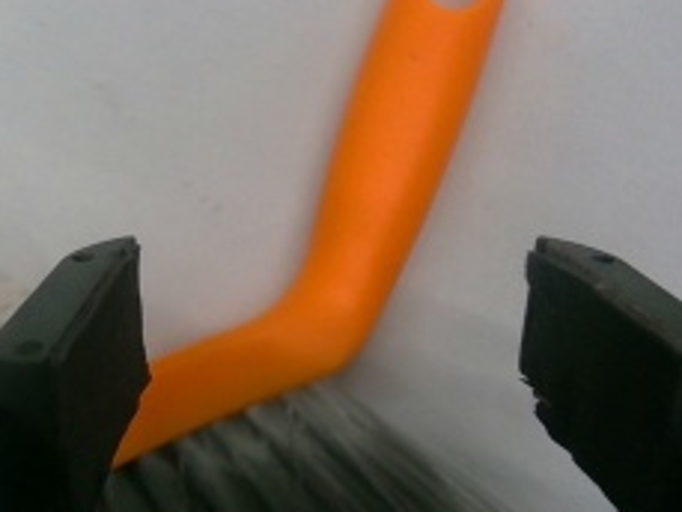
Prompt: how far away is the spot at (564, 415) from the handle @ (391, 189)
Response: About 5.9 centimeters.

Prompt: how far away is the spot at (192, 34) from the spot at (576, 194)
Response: About 9.5 centimeters.

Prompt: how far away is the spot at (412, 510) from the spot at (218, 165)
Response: About 8.5 centimeters.

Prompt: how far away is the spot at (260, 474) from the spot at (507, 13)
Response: About 11.6 centimeters.

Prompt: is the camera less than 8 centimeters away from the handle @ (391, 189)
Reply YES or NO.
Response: NO.

